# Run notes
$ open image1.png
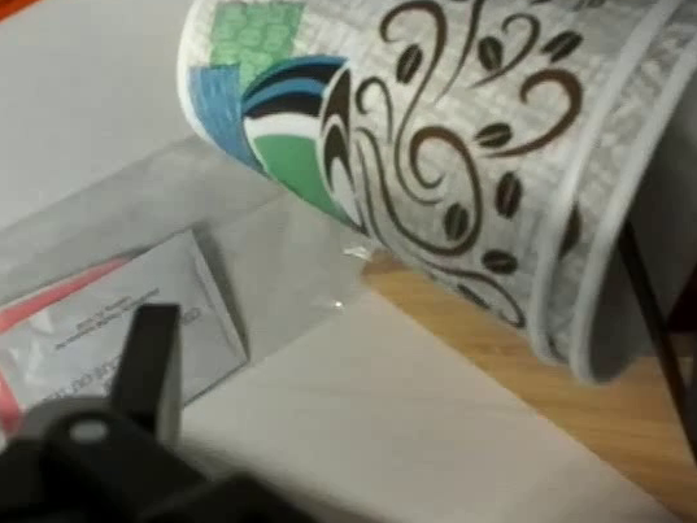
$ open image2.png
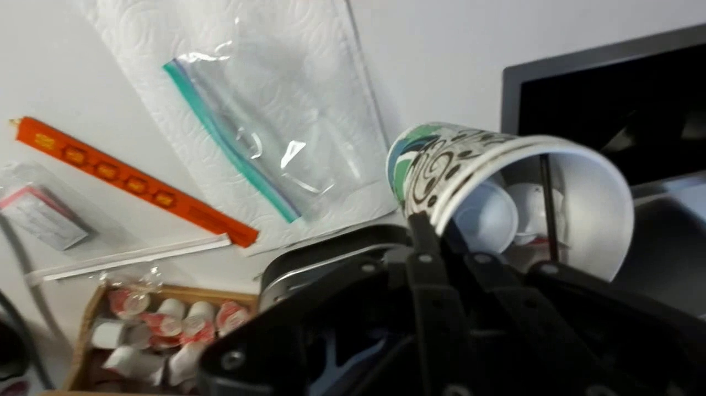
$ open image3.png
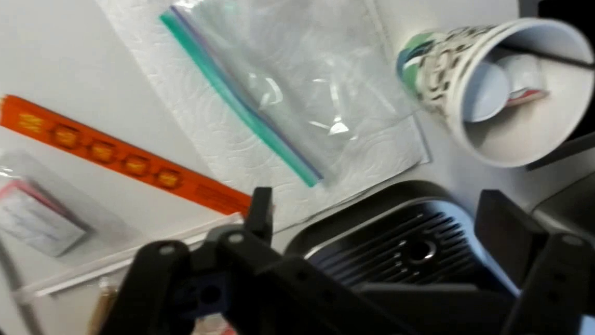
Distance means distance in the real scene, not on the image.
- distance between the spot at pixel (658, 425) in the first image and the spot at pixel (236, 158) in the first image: 146 mm
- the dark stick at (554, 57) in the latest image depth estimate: 231 mm
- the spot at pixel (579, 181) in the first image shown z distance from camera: 178 mm
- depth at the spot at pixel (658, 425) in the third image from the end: 290 mm
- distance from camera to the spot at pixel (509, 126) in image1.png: 187 mm
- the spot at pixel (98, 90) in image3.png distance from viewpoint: 292 mm
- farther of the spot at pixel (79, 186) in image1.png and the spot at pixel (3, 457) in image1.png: The spot at pixel (79, 186) in image1.png
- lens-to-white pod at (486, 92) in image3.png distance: 231 mm
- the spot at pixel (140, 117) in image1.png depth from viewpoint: 268 mm
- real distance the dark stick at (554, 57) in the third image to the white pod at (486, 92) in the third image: 47 mm
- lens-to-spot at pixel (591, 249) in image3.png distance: 112 mm
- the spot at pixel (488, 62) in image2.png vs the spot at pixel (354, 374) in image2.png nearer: The spot at pixel (354, 374) in image2.png
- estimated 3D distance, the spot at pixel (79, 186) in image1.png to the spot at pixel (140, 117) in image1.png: 27 mm
